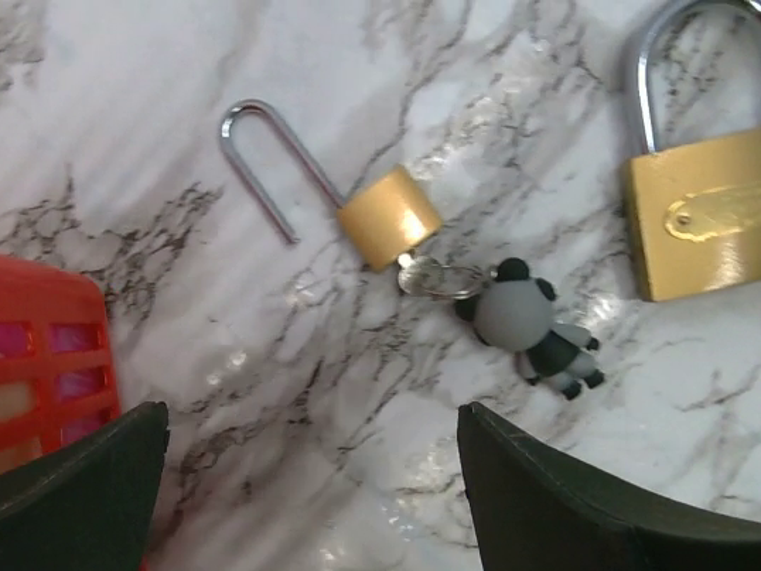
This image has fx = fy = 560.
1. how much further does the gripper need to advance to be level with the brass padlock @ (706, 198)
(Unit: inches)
2.9 in
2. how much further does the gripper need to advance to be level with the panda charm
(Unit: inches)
1.8 in
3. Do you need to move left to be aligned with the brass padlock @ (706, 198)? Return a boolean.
False
